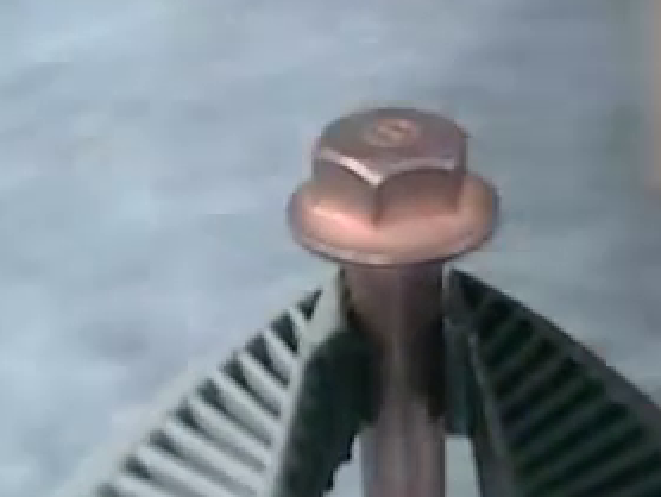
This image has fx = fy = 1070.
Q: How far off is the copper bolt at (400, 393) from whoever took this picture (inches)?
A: ~4.7 in
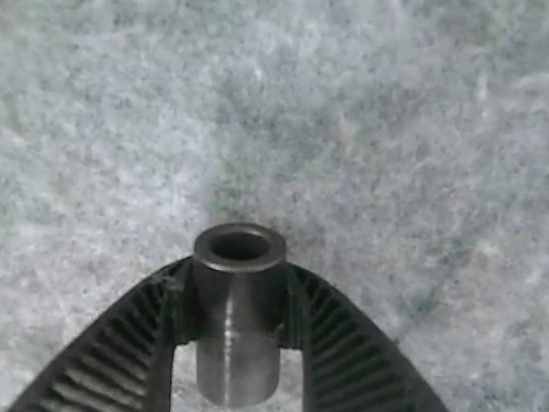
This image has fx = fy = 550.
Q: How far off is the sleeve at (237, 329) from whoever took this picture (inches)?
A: ~4.4 in
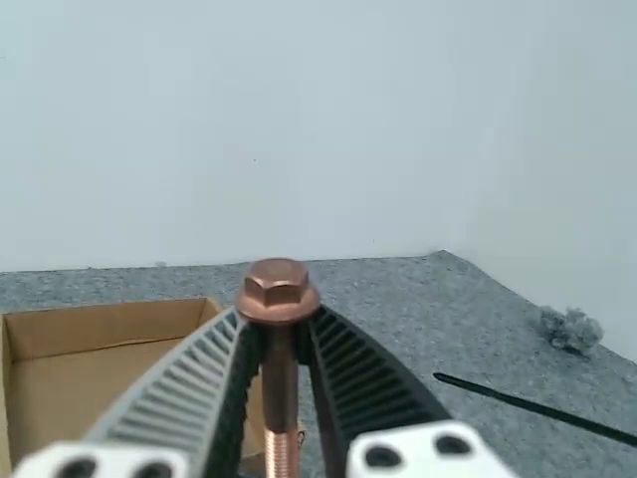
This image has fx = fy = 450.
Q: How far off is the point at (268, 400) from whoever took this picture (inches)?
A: ~5.0 in
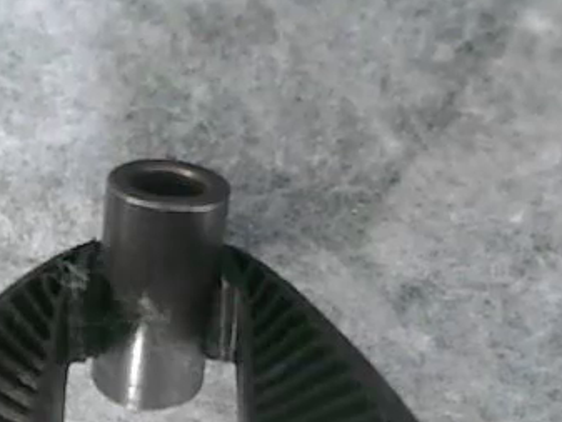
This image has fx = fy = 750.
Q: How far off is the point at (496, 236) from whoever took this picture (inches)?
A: ~5.3 in
